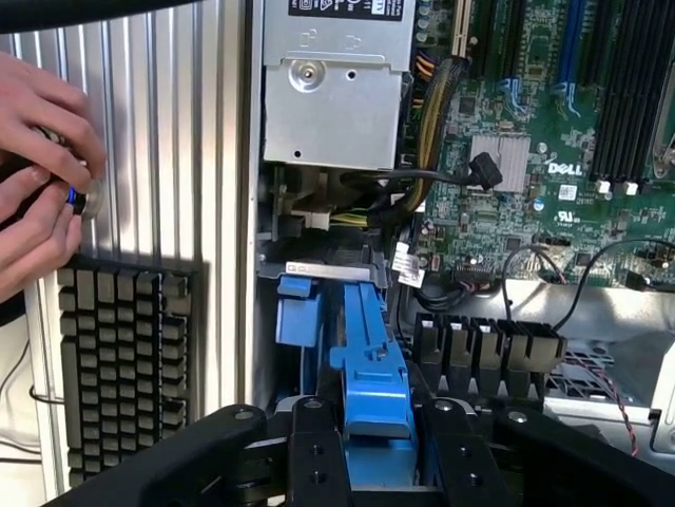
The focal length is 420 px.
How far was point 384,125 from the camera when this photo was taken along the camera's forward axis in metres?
0.191

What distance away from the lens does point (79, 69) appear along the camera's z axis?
1.187ft

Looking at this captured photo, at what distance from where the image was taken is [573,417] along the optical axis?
0.286m

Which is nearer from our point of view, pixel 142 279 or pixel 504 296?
pixel 504 296

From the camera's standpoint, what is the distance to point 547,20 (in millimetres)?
306

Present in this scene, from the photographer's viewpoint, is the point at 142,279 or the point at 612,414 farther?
the point at 142,279

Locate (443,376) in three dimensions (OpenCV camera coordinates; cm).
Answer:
(7.5, 8.3, 29.2)

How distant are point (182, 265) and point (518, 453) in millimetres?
351

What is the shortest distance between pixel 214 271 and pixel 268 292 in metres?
0.177

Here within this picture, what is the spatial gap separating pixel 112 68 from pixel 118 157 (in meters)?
0.077

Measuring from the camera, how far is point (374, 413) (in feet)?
0.379

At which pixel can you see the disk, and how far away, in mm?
(371,364), 135 mm

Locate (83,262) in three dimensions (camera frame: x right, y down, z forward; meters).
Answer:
(-0.231, 0.004, 0.376)

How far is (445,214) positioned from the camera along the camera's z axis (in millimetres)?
345

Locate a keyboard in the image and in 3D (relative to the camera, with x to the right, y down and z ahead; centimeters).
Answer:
(128, 360), at (-19.5, 9.6, 38.4)

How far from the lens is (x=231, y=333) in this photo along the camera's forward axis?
0.399 meters

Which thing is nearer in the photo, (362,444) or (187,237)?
(362,444)

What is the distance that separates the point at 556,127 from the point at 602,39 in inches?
2.63

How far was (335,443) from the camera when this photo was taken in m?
0.090
